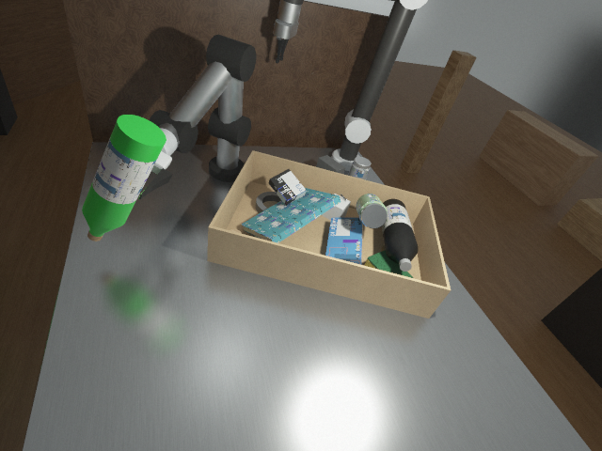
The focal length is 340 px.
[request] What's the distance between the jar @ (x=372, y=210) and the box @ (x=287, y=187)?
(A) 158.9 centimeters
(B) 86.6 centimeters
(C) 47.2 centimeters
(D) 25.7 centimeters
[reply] D
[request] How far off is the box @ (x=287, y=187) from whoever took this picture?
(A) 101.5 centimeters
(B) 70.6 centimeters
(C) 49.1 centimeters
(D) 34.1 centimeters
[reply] A
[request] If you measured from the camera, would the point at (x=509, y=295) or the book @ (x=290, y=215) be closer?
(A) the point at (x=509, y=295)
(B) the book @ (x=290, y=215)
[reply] B
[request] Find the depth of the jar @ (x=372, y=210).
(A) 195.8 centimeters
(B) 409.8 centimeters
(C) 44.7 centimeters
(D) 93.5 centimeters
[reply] D
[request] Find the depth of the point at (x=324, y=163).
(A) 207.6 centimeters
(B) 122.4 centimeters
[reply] B
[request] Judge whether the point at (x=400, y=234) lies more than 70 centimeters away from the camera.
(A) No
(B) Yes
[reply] B
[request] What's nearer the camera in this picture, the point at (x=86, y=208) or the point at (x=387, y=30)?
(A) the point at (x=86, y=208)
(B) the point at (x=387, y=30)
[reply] A
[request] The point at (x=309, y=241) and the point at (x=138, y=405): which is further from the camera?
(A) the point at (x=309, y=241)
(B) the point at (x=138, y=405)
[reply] A
